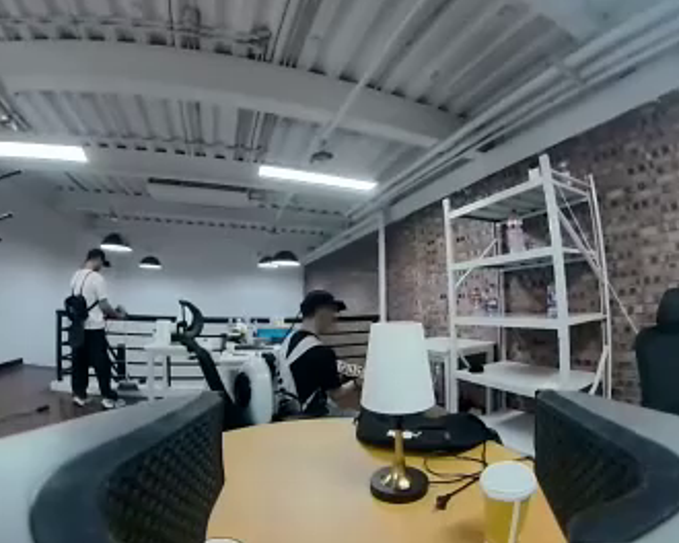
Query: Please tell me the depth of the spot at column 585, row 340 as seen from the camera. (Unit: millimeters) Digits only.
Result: 1713
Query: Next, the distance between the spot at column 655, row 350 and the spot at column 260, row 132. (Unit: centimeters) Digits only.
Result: 352.3
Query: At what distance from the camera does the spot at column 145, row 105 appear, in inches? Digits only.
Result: 98.7
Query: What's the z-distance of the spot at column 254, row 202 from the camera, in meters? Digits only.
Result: 4.432
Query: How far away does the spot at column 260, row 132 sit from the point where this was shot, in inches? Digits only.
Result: 121.5
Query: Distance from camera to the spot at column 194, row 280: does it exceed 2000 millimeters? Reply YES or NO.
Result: YES
